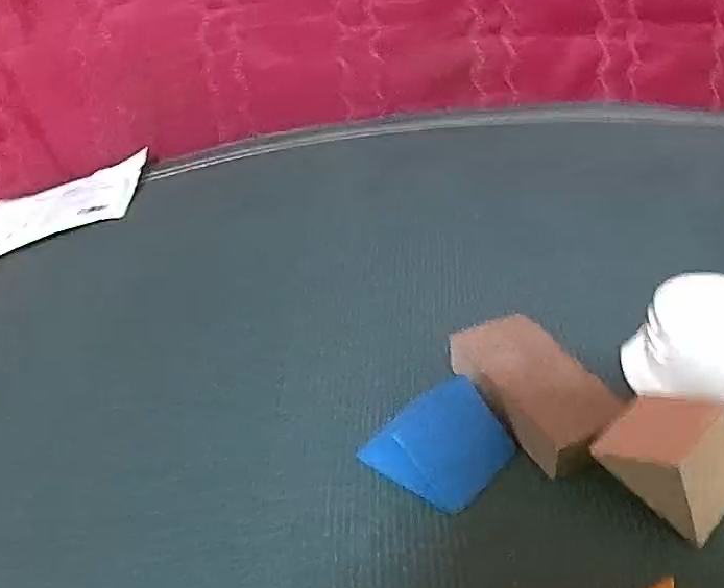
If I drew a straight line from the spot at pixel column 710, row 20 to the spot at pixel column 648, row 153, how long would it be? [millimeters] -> About 186 millimeters.
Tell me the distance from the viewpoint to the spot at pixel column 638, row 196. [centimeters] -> Looks like 32.1 centimeters.
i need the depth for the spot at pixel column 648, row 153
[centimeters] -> I'd estimate 37.8 centimeters.
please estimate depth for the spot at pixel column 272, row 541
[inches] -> The spot at pixel column 272, row 541 sits about 6.4 inches away.
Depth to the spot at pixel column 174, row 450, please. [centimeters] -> The depth is 20.2 centimeters.
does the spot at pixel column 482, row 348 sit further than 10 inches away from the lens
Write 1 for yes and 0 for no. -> 0
